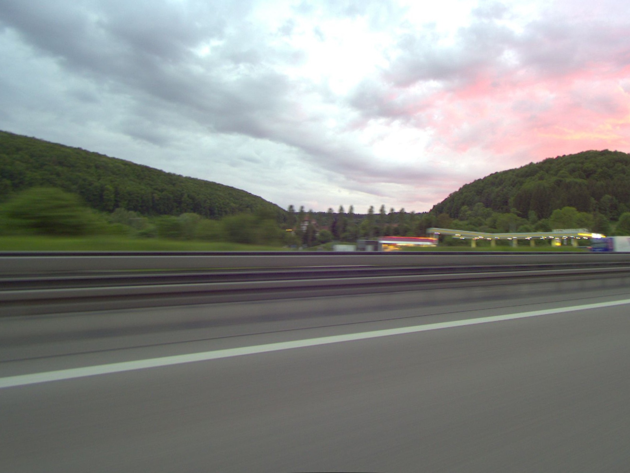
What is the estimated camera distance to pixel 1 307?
5.04m

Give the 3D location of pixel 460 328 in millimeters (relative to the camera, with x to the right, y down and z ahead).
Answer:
(2477, 1493, 6444)

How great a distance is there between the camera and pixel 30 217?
44223mm

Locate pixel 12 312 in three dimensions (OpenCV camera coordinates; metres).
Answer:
(-3.78, 0.91, 5.10)

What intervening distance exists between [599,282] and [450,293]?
768 cm

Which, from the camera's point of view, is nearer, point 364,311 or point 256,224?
point 364,311

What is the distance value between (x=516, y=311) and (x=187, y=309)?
22.3ft

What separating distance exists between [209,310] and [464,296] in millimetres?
6408

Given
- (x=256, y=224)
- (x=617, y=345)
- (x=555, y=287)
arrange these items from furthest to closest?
(x=256, y=224) → (x=555, y=287) → (x=617, y=345)

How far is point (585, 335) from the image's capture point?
6.04m

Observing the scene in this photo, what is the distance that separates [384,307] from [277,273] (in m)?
2.72

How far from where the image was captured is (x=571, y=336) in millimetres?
5995

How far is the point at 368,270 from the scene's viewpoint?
10648 mm

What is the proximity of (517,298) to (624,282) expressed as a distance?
7.42 meters

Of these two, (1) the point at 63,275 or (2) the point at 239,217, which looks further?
(2) the point at 239,217

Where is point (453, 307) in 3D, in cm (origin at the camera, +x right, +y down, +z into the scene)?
(307, 150, 839)

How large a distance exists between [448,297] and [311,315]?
3810 millimetres

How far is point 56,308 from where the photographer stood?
5312 millimetres

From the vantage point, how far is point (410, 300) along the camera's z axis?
8.60m

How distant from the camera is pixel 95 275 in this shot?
766cm

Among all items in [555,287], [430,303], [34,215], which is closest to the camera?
[430,303]

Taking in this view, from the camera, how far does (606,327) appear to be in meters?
6.63

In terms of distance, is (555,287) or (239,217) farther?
(239,217)
